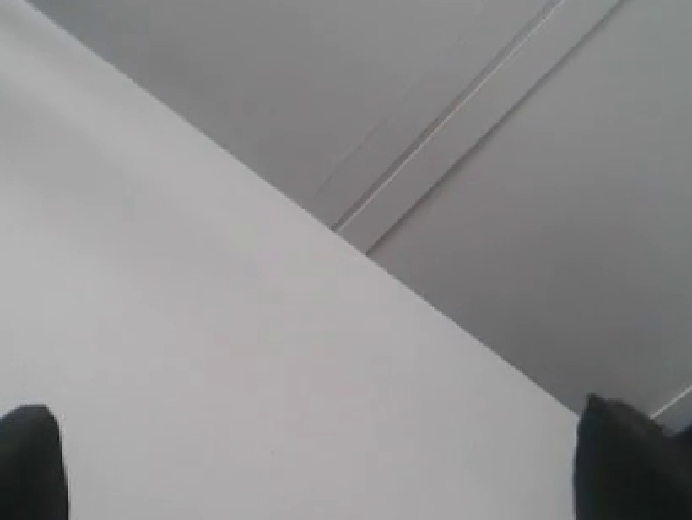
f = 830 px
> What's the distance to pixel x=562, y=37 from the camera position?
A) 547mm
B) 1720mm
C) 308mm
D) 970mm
D
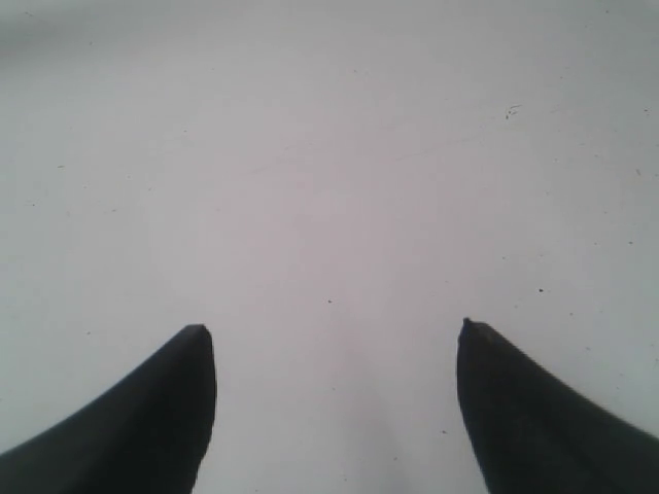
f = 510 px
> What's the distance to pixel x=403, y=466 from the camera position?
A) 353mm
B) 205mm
B
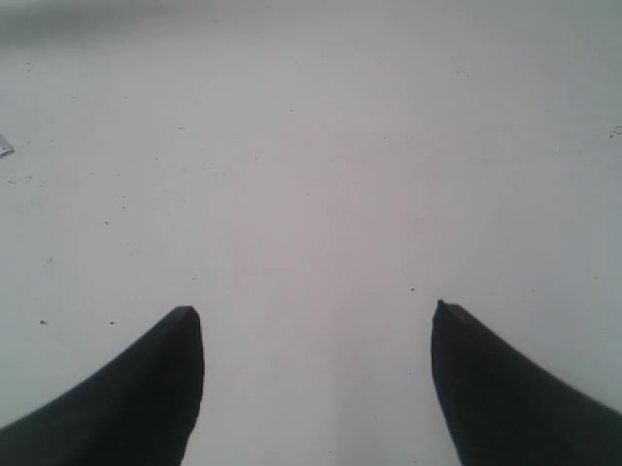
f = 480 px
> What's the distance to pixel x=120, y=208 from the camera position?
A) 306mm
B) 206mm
A
